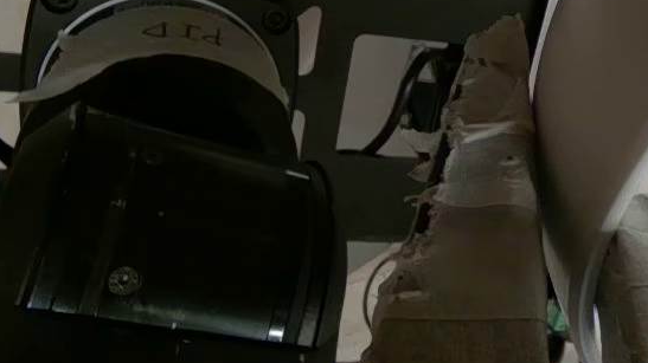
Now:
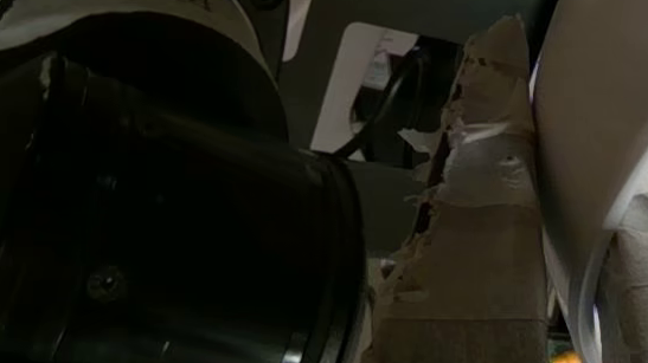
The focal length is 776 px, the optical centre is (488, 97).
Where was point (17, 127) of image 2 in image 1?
moved
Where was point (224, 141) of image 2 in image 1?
moved
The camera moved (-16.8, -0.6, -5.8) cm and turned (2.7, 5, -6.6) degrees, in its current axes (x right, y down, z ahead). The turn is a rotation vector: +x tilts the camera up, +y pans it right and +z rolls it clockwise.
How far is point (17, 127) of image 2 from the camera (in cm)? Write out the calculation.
Same point in image 1: it moved, so can't triangulate
Depth ~ 14.0 cm
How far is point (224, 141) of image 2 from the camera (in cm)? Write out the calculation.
Same point in image 1: it moved, so can't triangulate
Depth ~ 16.3 cm
